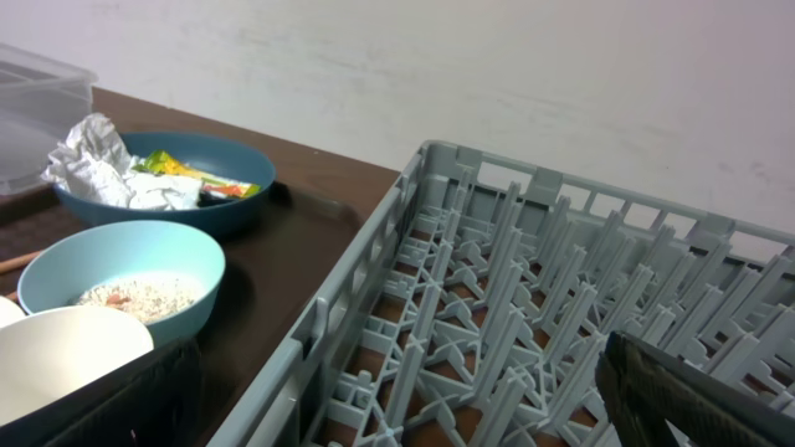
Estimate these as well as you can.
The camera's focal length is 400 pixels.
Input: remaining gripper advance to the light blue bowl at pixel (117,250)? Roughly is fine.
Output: Roughly 8 inches.
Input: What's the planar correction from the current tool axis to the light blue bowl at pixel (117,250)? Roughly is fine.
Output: 8 inches to the left, then 3 inches down.
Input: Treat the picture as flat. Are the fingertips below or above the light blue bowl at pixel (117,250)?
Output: Below.
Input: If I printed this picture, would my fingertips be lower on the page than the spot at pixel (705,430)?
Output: No.
